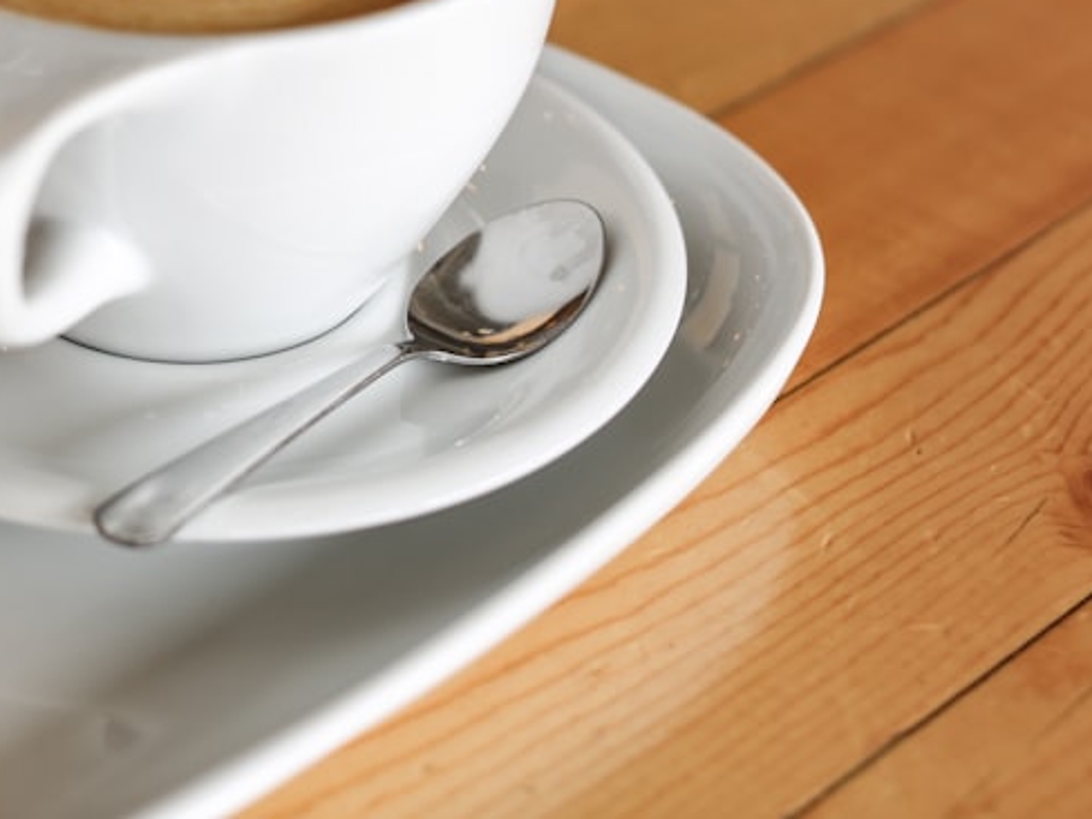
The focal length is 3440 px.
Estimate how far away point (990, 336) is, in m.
0.56
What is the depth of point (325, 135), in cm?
48.1
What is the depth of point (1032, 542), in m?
0.51
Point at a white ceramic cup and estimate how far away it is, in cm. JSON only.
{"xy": [177, 115], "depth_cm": 47.2}
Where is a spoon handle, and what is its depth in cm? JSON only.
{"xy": [233, 455], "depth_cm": 48.0}
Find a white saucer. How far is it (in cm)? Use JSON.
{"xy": [126, 408], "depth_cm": 50.3}
